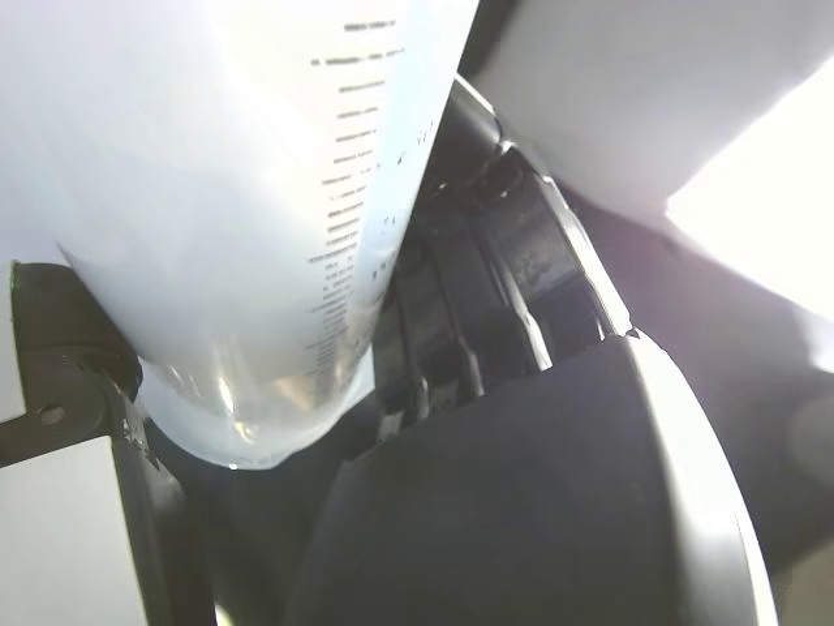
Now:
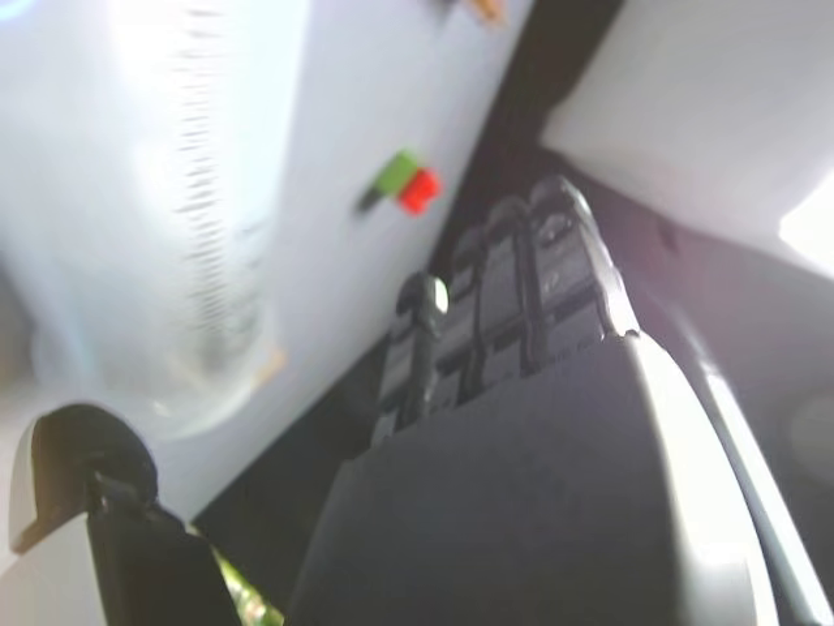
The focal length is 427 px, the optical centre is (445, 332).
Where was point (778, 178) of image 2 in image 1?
[666, 156]
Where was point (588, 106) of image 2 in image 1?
[504, 70]
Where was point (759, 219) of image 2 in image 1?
[648, 195]
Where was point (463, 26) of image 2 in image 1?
out of view
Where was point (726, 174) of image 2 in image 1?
[622, 149]
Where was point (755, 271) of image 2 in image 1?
[644, 245]
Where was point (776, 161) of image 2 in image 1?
[664, 139]
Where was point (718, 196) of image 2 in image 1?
[615, 170]
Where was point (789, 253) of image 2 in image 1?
[672, 229]
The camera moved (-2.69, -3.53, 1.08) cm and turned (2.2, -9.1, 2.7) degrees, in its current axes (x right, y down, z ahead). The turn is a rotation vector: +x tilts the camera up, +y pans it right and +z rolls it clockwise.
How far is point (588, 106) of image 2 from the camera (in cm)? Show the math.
Match in image 1: (504, 70)
Lens distortion: small
With the camera's turn undone = (504, 70) rotated by (-2.2, 9.1, -2.7) degrees = (561, 80)
Parallax in x = 561 - 588 = -27 px
Pixels from centre = 561 - 445 = 116 px
Depth = (focal length × move right - pixels from centre × move ahead) / parallax = (427 × (-2.69) - 116 × 1.08) / (-27) = (-1148.63 - 125.28) / (-27) = -1273.91 / (-27) = 47.2 cm
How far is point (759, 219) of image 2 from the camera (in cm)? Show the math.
Match in image 1: (648, 195)
Lens distortion: small
With the camera's turn undone = (648, 195) rotated by (-2.2, 9.1, -2.7) degrees = (728, 189)
Parallax in x = 728 - 759 = -31 px
Pixels from centre = 728 - 445 = 283 px
Depth = (focal length × move right - pixels from centre × move ahead) / parallax = (427 × (-2.69) - 283 × 1.08) / (-31) = (-1148.63 - 305.64) / (-31) = -1454.27 / (-31) = 46.9 cm
